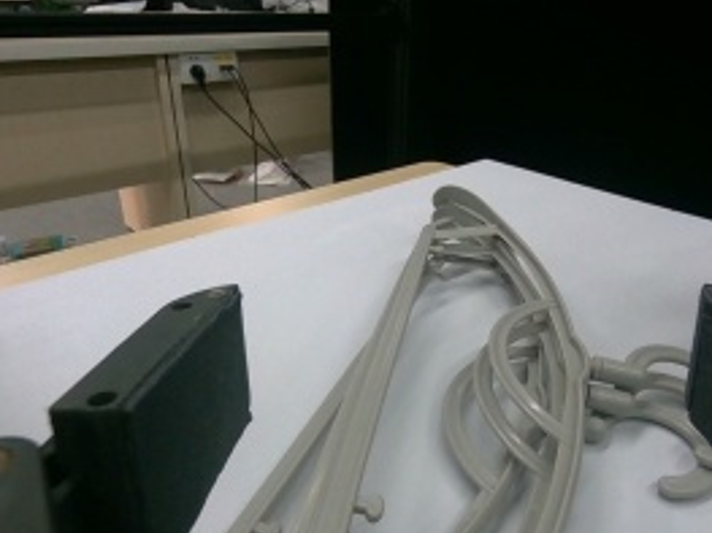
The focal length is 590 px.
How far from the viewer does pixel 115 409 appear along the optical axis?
0.219 feet

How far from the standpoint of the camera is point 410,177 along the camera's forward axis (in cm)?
73.7

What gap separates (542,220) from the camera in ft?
1.830

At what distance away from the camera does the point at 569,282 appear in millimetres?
436

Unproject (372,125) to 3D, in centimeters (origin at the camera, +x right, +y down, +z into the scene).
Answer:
(4.7, -37.0, 155.5)

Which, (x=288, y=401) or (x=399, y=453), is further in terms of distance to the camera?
(x=288, y=401)

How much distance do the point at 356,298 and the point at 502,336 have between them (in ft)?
0.472

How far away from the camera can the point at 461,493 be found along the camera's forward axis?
0.263 meters

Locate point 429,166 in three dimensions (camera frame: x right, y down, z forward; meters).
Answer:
(0.098, -0.132, 0.775)

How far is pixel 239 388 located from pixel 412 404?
237 mm

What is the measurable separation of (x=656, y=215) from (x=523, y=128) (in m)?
0.721

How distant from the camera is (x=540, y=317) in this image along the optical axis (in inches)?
13.75

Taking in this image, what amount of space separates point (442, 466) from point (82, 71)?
137.4 cm

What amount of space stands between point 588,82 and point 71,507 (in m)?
1.188

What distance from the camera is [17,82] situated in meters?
1.324

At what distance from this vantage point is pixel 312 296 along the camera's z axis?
44.3 centimetres

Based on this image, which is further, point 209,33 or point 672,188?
point 209,33

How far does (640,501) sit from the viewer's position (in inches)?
9.73

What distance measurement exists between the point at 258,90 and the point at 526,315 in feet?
4.717

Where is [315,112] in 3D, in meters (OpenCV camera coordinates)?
(-0.112, -0.445, 1.726)

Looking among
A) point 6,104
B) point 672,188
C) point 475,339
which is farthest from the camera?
point 6,104

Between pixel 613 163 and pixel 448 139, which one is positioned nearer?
pixel 613 163

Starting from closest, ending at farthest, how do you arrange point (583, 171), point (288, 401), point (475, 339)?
point (288, 401)
point (475, 339)
point (583, 171)
